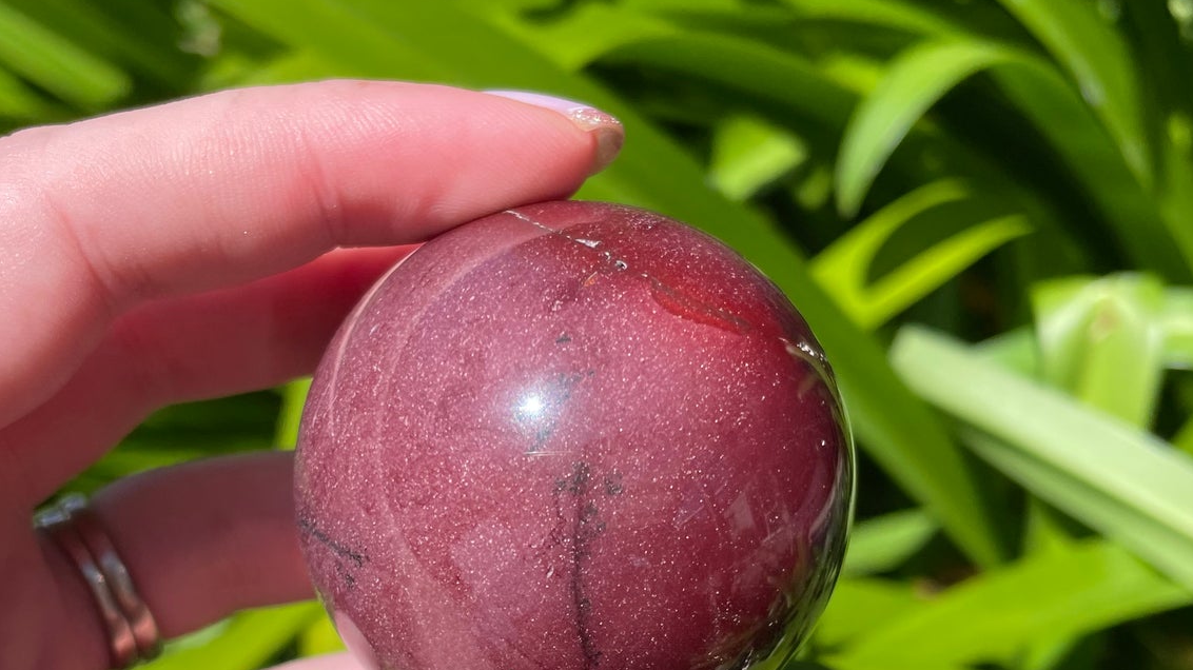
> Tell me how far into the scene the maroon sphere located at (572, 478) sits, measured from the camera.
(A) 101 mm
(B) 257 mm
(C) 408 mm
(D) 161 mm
D
